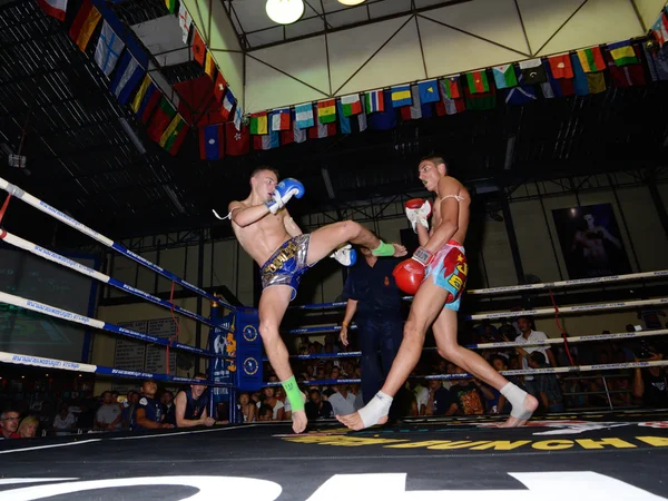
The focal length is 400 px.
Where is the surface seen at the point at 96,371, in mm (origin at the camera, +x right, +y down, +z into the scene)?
(-1194, 607, 2025)

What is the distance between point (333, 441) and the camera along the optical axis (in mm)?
1553

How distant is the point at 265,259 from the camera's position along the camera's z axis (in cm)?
225

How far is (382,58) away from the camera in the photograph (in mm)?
5945

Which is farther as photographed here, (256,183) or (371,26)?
(371,26)

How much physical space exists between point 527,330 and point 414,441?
12.5 feet

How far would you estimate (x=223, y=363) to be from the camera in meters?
3.92

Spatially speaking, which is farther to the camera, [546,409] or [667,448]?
[546,409]

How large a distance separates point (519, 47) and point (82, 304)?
26.8 ft

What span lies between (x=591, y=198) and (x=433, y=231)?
1154 centimetres

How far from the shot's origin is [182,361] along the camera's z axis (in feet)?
34.3

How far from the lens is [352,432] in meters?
1.96

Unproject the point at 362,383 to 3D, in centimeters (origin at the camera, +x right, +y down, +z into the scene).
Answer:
(21, 100, 304)

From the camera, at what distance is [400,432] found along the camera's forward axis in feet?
6.13

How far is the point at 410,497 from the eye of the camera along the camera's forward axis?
0.61 m

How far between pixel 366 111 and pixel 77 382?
32.5 ft

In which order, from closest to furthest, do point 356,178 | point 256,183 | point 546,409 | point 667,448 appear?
point 667,448 → point 256,183 → point 546,409 → point 356,178

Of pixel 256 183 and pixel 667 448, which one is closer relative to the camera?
pixel 667 448

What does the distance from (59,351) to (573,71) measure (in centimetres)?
929

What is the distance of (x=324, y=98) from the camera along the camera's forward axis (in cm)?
590

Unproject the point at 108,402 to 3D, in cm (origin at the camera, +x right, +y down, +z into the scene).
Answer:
(-368, 248, 658)

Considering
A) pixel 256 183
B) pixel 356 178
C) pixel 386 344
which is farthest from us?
pixel 356 178

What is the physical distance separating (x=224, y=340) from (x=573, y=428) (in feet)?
10.1
